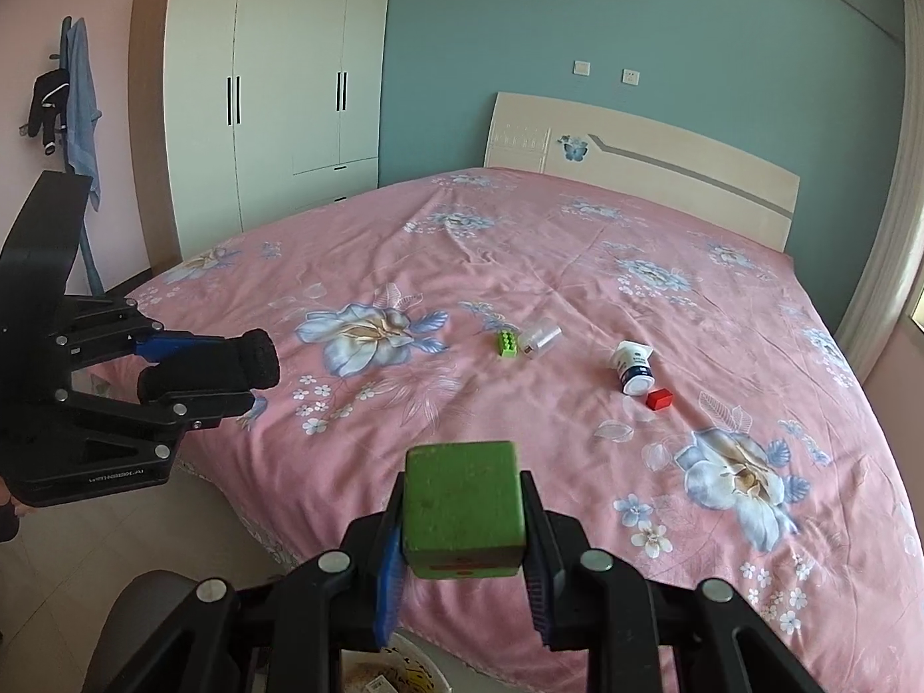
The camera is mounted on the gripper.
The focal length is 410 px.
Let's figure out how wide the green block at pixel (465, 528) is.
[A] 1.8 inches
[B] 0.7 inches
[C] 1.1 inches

C

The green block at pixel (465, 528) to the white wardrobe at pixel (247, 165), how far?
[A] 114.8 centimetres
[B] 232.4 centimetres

B

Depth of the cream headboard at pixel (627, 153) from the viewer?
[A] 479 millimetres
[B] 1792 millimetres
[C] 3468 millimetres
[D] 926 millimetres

B

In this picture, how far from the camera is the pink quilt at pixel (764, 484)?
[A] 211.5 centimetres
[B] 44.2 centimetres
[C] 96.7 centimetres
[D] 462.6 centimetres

B

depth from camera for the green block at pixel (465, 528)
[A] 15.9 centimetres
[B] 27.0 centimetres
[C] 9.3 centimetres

C

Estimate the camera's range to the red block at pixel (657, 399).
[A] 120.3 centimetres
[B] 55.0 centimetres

B

